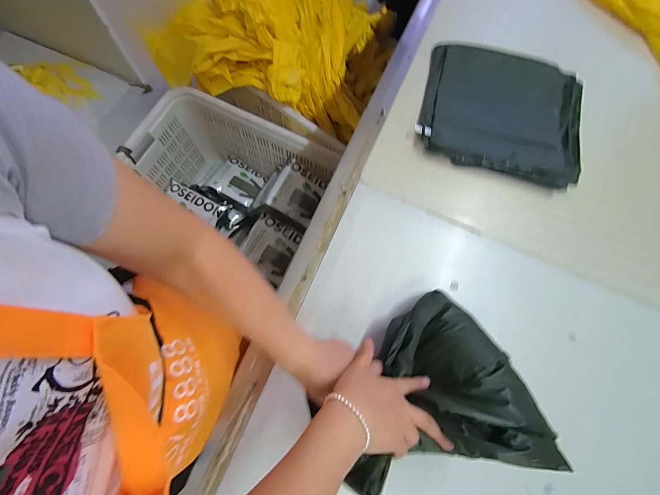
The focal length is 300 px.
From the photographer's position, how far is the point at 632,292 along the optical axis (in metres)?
0.534

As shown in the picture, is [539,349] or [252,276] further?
[539,349]

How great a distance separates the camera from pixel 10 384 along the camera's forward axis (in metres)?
0.133

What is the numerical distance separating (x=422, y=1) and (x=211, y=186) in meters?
0.938

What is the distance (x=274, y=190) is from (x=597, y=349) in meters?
0.972

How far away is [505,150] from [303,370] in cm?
55.8

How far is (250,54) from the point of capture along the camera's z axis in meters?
1.032

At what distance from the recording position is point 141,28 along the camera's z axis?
1.153m

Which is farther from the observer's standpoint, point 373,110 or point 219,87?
point 219,87

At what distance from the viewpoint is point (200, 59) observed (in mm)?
1025

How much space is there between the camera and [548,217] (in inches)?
22.82

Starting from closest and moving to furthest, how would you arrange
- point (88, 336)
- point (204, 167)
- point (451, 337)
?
point (88, 336) → point (451, 337) → point (204, 167)

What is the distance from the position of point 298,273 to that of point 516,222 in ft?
1.397

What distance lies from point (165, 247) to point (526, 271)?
580mm

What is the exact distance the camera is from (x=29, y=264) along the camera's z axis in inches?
5.72

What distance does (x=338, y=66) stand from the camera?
4.046ft

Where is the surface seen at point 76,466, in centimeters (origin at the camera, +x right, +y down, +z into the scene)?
(-14.6, 12.6, 17.0)

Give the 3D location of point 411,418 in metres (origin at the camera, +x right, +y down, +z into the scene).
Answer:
(0.094, 0.199, 0.345)

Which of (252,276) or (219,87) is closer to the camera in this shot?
(252,276)

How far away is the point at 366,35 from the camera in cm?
114.0

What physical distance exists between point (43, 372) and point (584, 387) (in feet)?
2.303

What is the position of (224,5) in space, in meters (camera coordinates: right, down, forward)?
(-0.362, -0.831, 1.016)

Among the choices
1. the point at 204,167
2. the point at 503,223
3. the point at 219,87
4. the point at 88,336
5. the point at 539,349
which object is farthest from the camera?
the point at 204,167
